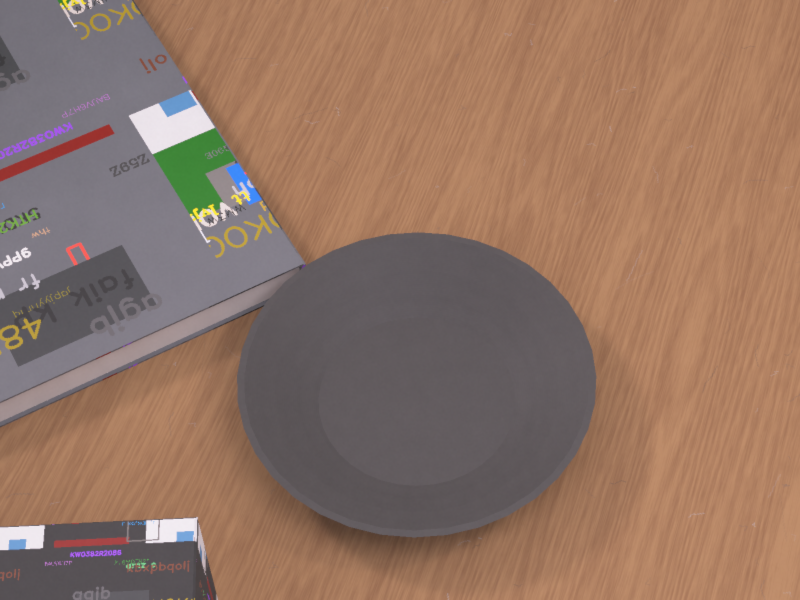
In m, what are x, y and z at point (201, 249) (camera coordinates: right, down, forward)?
(-0.087, -0.022, 0.763)

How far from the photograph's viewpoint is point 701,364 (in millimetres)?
744

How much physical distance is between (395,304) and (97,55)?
0.651 ft

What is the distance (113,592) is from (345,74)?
325mm

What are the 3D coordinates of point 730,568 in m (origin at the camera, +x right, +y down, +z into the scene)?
(0.131, 0.106, 0.689)

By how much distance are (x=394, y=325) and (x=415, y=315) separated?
0.01 metres

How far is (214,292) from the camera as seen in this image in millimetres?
749

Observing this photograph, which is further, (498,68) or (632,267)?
(498,68)

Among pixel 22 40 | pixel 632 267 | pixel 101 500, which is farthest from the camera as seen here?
pixel 22 40

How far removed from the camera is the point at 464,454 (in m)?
0.72

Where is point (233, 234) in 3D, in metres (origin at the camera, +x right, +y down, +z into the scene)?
(-0.073, -0.029, 0.767)

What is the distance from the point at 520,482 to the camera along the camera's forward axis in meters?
0.69

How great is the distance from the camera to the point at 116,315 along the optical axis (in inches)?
29.28

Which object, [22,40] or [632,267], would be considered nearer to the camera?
[632,267]

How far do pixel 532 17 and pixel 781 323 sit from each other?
0.685 feet

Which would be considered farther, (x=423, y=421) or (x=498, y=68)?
(x=498, y=68)

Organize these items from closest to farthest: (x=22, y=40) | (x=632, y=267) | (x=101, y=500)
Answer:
1. (x=101, y=500)
2. (x=632, y=267)
3. (x=22, y=40)

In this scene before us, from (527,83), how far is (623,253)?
10.9 centimetres

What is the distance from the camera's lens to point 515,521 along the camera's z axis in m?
0.70

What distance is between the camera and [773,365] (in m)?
0.74

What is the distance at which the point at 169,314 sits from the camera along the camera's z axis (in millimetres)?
743

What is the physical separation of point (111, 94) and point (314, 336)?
16.5 centimetres

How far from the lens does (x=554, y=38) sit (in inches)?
33.59
